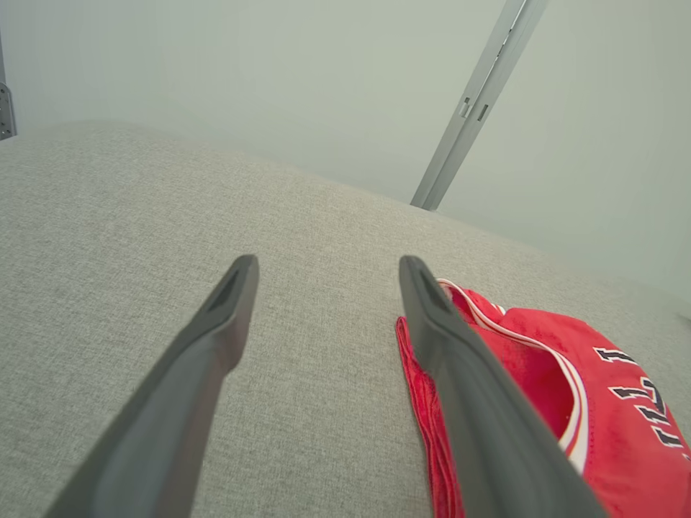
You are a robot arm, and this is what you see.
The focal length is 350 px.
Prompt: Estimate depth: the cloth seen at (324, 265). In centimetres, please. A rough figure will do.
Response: Estimated at 30 centimetres.

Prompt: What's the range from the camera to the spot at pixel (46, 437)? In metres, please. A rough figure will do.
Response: Around 0.14 metres.

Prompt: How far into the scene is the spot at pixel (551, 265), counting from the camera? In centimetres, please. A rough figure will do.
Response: The spot at pixel (551, 265) sits about 46 centimetres away.

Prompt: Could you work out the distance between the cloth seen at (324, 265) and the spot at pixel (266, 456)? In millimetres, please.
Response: Close to 156 millimetres.

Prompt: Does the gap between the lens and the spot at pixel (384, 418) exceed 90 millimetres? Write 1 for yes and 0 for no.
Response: 1

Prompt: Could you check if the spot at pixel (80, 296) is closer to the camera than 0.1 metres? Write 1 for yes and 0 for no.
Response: 0

